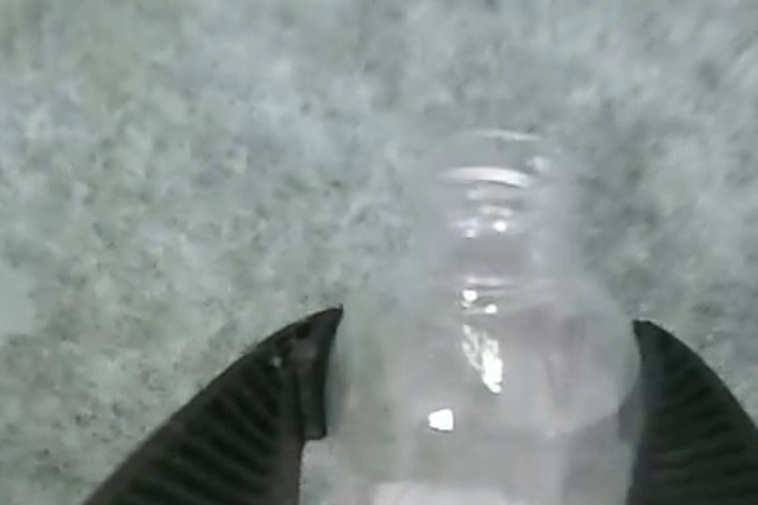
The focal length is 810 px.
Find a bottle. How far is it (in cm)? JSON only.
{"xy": [484, 345], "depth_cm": 12.0}
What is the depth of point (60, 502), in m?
0.148
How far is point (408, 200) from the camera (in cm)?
12.0
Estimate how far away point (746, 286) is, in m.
0.128
